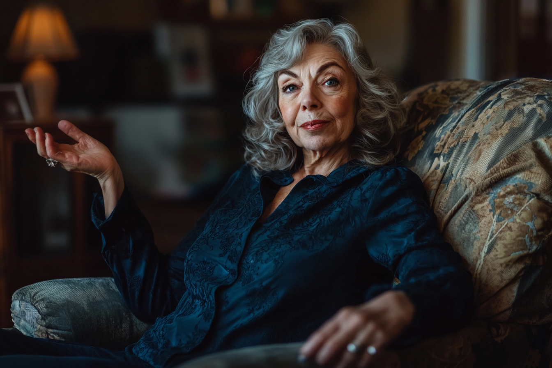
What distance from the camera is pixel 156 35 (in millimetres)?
4215

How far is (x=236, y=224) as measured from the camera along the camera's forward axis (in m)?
1.22

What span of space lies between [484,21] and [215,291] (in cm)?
378

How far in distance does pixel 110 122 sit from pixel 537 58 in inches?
122

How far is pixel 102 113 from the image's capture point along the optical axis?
162 inches

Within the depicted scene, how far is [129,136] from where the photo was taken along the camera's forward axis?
4449mm

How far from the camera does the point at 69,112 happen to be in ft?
13.3

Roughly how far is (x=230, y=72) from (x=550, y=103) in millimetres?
3518

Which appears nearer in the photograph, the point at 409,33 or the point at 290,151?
the point at 290,151

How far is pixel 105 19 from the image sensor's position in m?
4.09

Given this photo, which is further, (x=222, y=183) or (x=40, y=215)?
(x=222, y=183)

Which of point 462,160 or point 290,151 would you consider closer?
point 462,160

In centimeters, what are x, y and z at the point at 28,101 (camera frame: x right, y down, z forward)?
(-126, -42, 262)

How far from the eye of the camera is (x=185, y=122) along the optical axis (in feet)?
14.5

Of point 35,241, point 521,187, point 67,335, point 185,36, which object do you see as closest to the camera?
point 521,187

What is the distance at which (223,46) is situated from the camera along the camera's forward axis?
4.38 metres

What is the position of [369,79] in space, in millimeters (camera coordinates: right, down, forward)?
(230, -257, 1271)

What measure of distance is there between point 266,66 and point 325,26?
18 cm

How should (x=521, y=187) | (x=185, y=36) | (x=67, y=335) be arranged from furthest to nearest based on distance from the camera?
(x=185, y=36) > (x=67, y=335) > (x=521, y=187)

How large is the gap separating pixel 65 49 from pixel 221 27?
5.98 ft

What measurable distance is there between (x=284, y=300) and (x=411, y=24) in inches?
158

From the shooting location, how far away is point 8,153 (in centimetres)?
237

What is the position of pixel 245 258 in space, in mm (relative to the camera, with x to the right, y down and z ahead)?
(-65, 162, 1112)
